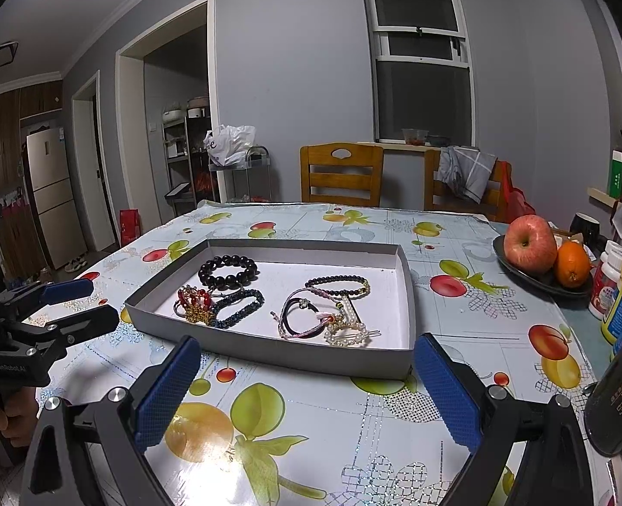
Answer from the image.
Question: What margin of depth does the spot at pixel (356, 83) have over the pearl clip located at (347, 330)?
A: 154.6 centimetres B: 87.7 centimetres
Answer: B: 87.7 centimetres

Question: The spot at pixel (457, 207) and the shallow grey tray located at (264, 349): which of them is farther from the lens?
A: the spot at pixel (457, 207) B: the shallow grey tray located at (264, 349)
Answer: A: the spot at pixel (457, 207)

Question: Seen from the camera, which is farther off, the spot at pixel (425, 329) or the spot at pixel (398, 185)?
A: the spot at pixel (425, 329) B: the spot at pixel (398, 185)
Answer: B: the spot at pixel (398, 185)

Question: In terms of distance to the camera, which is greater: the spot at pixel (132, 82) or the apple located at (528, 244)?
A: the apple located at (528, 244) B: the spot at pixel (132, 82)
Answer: B: the spot at pixel (132, 82)

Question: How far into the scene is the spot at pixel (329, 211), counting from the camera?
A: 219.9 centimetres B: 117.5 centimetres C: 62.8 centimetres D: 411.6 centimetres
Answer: C: 62.8 centimetres

